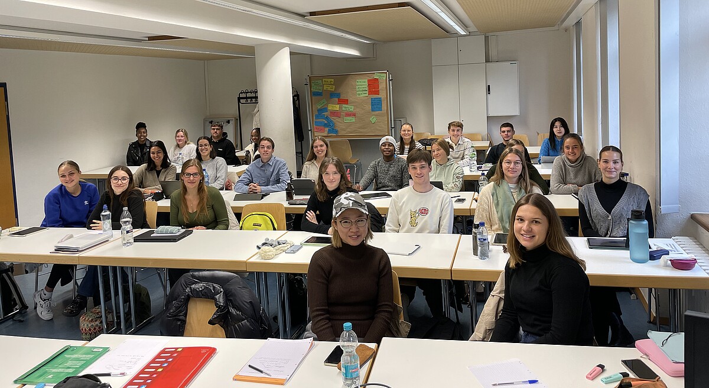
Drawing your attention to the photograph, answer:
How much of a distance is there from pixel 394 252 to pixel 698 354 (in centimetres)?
254

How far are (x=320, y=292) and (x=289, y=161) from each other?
583 cm

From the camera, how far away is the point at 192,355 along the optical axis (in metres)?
2.43

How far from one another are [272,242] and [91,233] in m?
1.74

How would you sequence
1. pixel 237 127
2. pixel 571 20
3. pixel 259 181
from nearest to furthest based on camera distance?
1. pixel 259 181
2. pixel 571 20
3. pixel 237 127

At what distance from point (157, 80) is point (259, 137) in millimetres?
2786

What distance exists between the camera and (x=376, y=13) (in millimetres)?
7504

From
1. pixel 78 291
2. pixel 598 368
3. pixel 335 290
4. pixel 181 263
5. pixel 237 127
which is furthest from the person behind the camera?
pixel 237 127

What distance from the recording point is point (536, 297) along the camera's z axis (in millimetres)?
2678

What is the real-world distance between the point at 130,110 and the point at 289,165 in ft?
13.2

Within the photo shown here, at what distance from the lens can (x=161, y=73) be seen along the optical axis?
11719 mm

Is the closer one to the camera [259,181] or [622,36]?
[622,36]

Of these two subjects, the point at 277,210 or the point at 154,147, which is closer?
the point at 277,210

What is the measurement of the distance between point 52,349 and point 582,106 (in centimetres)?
888

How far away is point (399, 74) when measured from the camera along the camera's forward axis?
40.7 feet

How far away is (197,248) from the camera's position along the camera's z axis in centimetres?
426

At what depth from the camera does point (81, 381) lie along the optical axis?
2150mm

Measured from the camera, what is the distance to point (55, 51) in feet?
30.2

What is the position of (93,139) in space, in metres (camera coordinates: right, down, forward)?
(-4.49, -0.94, 9.99)

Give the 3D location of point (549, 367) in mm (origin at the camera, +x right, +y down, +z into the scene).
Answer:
(736, 655, 2193)

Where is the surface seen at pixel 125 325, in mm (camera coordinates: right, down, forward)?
(-1781, 1018, 4516)

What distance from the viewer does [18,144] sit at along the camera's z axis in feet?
28.3
